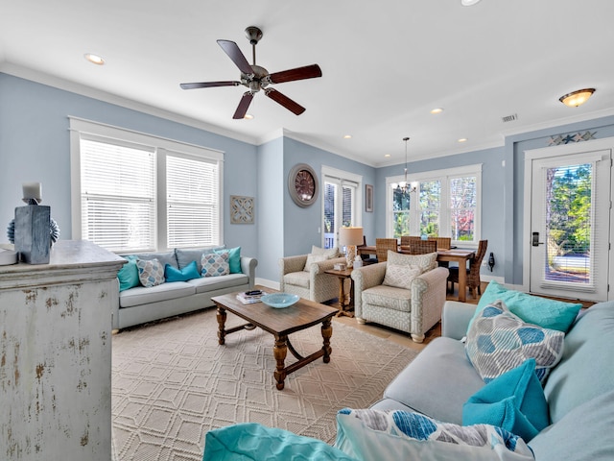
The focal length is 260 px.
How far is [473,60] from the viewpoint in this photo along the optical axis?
2699mm

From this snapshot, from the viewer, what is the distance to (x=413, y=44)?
8.07 ft

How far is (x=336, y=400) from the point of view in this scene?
182 cm

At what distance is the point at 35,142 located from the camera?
2984 mm

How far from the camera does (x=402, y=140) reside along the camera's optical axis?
524 centimetres

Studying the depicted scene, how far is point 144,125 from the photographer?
12.4ft

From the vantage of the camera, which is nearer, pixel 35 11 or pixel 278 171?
pixel 35 11

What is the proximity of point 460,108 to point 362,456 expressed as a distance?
4.47 meters

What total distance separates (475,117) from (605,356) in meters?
4.30

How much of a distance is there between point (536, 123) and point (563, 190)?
1162 millimetres

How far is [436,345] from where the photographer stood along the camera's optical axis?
1.66m

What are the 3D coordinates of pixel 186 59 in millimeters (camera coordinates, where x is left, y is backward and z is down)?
(1222, -2676, -1737)

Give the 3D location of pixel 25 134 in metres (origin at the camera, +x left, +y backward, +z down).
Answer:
(3.12, -2.92, -1.06)

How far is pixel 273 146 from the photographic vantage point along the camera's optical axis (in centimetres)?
486

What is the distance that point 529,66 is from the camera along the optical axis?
9.14 ft

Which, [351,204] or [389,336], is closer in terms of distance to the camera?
[389,336]

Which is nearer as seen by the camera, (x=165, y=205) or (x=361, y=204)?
(x=165, y=205)

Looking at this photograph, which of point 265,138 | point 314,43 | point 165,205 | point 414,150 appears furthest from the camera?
point 414,150

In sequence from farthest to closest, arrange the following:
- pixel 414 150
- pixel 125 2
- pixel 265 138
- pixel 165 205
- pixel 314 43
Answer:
pixel 414 150 → pixel 265 138 → pixel 165 205 → pixel 314 43 → pixel 125 2

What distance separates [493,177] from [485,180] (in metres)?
0.14

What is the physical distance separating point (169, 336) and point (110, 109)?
3019mm

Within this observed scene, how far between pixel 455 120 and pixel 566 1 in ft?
7.60

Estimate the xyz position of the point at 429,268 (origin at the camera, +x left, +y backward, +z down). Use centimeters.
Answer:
(-145, -312, 45)
